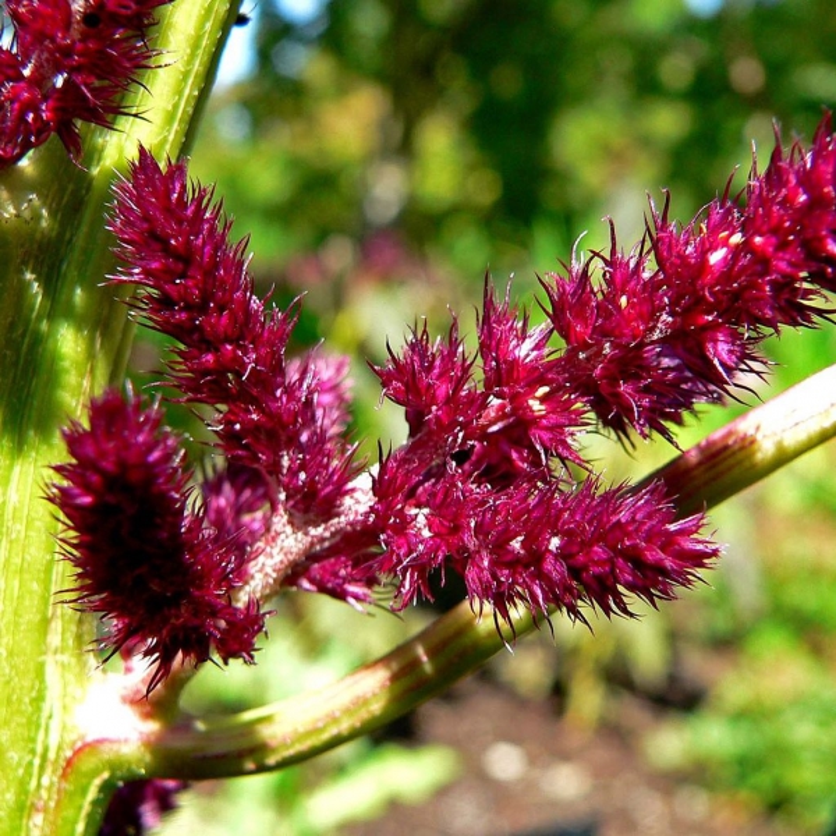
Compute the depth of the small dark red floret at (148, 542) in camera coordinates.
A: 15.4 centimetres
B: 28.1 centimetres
A
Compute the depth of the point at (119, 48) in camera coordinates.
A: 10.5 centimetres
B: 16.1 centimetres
B
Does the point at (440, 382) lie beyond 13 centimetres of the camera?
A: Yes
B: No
A
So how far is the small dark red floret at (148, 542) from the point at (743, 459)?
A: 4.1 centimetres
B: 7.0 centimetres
B
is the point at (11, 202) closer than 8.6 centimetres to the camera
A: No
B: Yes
A
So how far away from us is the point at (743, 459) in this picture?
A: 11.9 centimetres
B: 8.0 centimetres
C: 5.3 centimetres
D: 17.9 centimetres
D
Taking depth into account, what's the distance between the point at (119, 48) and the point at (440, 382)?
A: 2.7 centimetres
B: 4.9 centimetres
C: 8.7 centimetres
B
